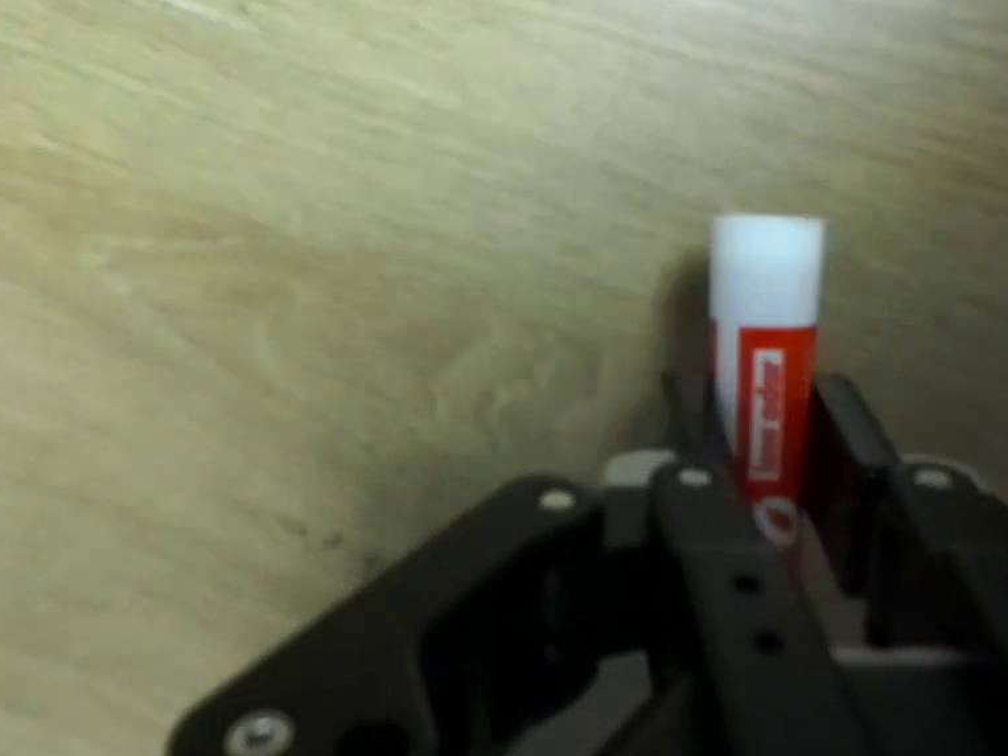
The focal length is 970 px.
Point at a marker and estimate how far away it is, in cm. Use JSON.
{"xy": [769, 246], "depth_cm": 15.4}
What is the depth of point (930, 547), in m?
0.110
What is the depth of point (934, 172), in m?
0.189
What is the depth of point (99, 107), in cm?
20.1
